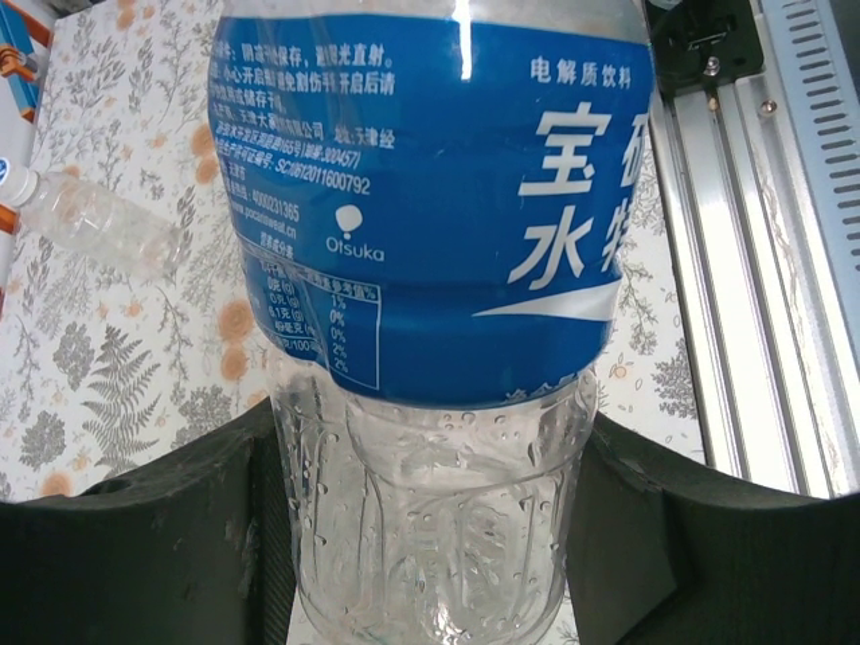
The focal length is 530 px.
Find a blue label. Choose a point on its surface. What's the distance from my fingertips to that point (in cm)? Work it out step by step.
Where the fingertips would meet: at (429, 390), depth ≈ 14.9 cm
Blue label: at (432, 175), depth ≈ 5.6 cm
Ahead = object depth - fingertip depth = 5.6 - 14.9 = -9.3 cm
Right of the fingertips ≈ 0.0 cm
Down from the fingertips ≈ -3.5 cm
Straight-line distance = √(ahead² + right² + down²) = √((-9.3)² + 0.0² + (-3.5)²) = 9.9 cm
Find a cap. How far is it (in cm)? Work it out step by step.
Position in the image: (19, 182)
Edges: (19, 165), (19, 206)
Apparent size = 206 - 165 = 41 px
Actual size ≈ 3.0 cm
Depth = focal length × actual size / apparent size = 530 × 3.0 / 41 = 38.8 cm
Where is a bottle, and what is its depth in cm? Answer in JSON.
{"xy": [75, 214], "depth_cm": 42.6}
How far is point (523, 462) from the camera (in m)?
0.089
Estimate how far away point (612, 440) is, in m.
0.096
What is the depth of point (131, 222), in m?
0.519
